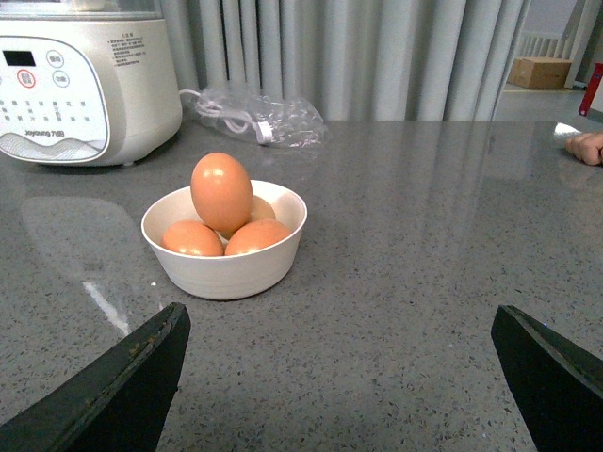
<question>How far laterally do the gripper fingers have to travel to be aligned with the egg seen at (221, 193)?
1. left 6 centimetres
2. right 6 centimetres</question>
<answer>1.</answer>
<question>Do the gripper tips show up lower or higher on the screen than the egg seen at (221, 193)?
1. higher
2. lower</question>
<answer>2.</answer>
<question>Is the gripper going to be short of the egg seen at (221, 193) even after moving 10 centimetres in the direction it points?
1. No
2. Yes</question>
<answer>2.</answer>
